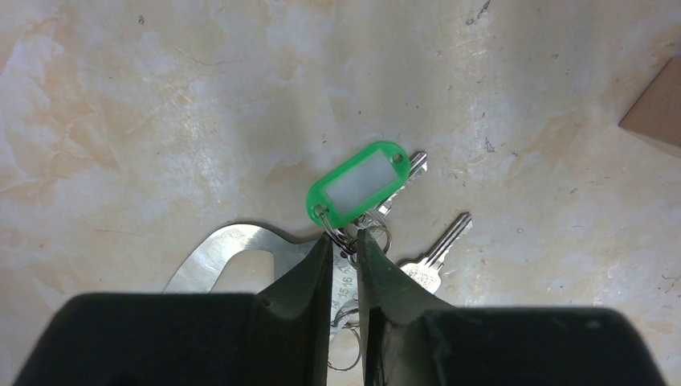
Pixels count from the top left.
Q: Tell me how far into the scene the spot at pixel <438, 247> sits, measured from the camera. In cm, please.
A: About 16.4 centimeters.
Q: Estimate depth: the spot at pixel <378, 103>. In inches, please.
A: About 5.3 inches.
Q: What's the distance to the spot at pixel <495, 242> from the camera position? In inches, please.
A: About 6.5 inches.
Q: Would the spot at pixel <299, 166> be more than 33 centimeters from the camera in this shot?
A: No.
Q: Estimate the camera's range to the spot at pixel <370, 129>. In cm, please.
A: About 14.0 centimeters.
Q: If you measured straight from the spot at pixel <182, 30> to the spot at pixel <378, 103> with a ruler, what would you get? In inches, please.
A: About 3.0 inches.
